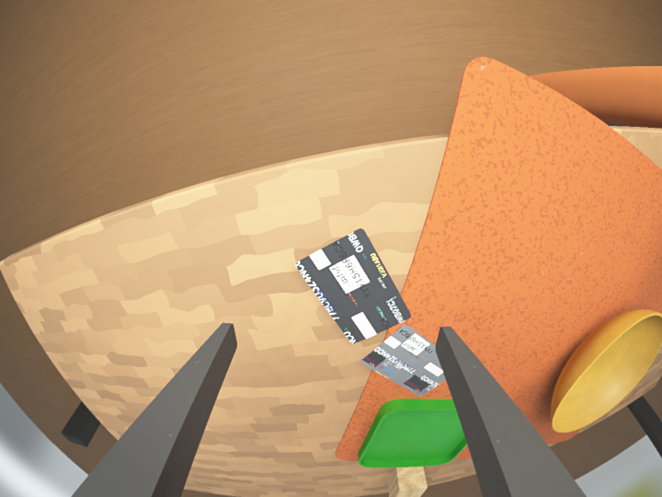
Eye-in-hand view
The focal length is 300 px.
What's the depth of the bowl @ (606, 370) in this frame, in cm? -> The bowl @ (606, 370) has a depth from the camera of 26.3 cm.
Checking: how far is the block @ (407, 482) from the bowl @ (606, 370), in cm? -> The block @ (407, 482) and the bowl @ (606, 370) are 30.9 cm apart.
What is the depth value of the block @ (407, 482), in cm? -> Looking through the camera, the block @ (407, 482) is about 31.3 cm away.
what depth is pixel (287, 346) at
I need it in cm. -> The depth of pixel (287, 346) is 24.6 cm.
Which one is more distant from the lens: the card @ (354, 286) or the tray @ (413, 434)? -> Of the pair the card @ (354, 286) and the tray @ (413, 434), the one farther out is the tray.
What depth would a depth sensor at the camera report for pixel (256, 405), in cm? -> Along the camera's viewing axis, pixel (256, 405) is 28.1 cm out.
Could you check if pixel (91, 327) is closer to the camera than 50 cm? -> Yes.
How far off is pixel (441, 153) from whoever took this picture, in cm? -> From the viewpoint of this photo, pixel (441, 153) is 18.2 cm away.
